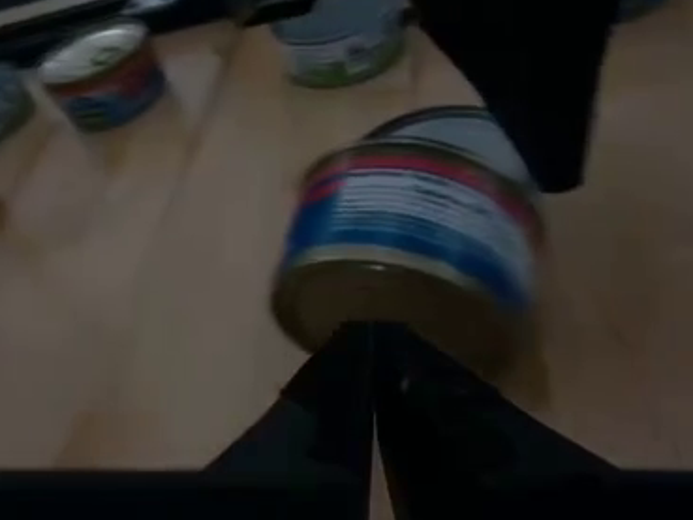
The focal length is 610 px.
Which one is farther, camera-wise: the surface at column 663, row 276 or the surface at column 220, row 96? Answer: surface at column 220, row 96
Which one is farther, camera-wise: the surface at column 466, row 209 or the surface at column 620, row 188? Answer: surface at column 620, row 188
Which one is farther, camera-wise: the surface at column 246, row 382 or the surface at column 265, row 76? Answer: surface at column 265, row 76
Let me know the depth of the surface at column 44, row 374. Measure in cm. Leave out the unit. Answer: 27.1
